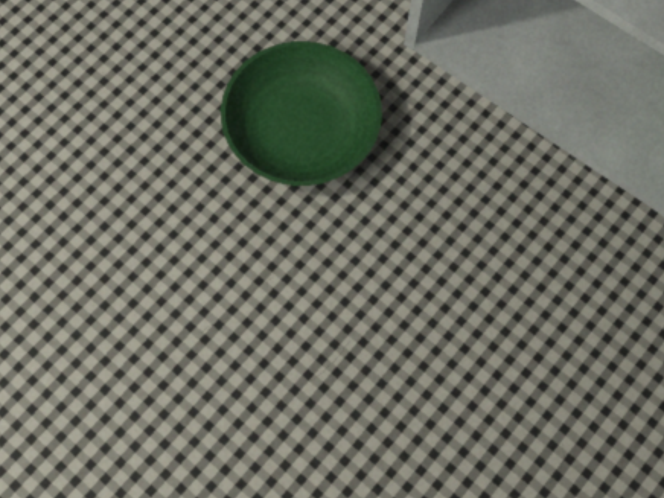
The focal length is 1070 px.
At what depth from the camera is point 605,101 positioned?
26.30 inches

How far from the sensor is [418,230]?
64.5cm

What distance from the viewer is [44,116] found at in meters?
0.67

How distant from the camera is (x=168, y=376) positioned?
0.61 metres

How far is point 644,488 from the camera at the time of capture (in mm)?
598

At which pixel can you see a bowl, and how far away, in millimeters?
(300, 113), 665 millimeters

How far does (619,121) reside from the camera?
66.4 cm

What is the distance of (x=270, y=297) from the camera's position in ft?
2.06

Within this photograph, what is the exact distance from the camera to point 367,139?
645 mm
